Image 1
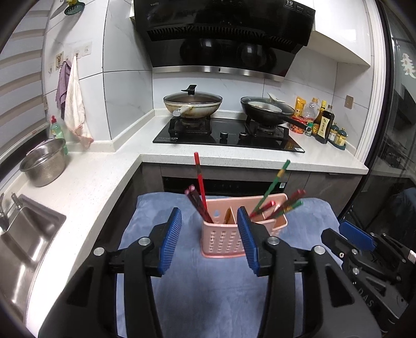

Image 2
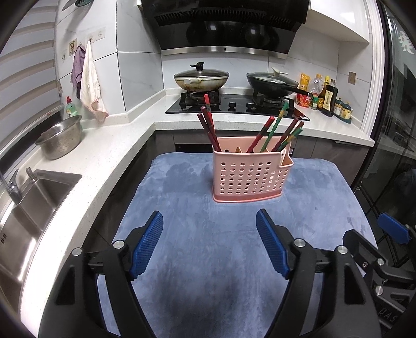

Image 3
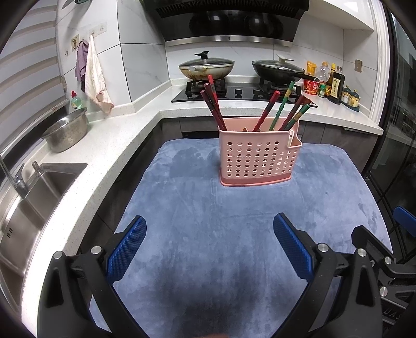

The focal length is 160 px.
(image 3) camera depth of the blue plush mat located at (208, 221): 12.2 inches.
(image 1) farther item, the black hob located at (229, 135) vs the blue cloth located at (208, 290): The black hob.
